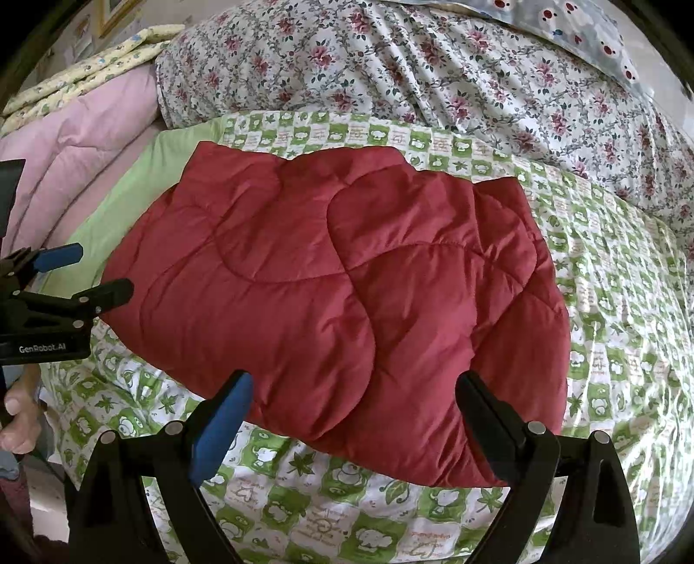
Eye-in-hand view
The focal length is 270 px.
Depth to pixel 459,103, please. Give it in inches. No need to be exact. 15in, roughly.
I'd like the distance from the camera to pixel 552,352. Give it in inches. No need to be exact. Roughly 6in from the viewpoint.
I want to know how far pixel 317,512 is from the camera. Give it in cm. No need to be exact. I'd estimate 16cm.
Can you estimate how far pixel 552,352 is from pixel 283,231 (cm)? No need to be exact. That's roughly 22cm.
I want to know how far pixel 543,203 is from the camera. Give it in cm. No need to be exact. Somewhere near 34cm.
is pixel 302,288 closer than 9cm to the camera no
